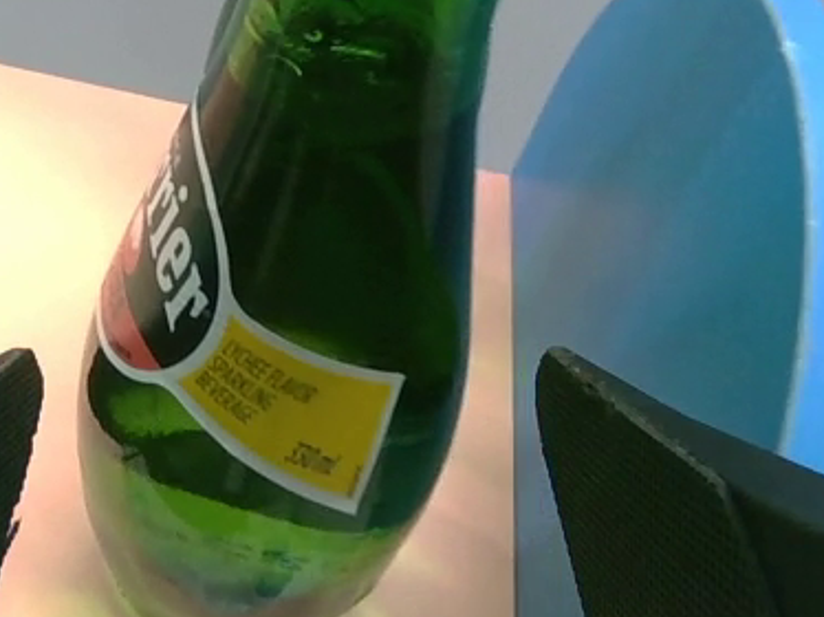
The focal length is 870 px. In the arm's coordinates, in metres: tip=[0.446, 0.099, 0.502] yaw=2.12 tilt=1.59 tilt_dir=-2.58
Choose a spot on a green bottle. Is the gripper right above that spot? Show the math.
Green bottle: at (280, 338)
Going straight down, the gripper lands at: (237, 556)
Error right in the picture: about -0.005 m, ignoring height (the point only appears right of the landing spot because of the viewpoint)
Error up in the picture: about -0.016 m, ignoring height (the point only appears above the landing spot because of the viewpoint)
Picture right, in the arm's axes = (cos(yaw), sin(yaw)) = (cos(2.12), sin(2.12)) = (-0.522, 0.853)
Picture up, in the arm's axes = (-sin(yaw), cos(yaw)) = (-0.853, -0.522)
Move = error right * picture right + error up * picture up = -0.005 * (-0.522, 0.853) + (-0.016) * (-0.853, -0.522) = (0.016, 0.004) m
New position = tip + move = (0.446, 0.099) + (0.016, 0.004) = (0.462, 0.103) m
Distance to move = sqrt(0.016^2 + 0.004^2) = 0.016 m
Lined up (within 0.02 m)? 0.016 < 0.02, so yes
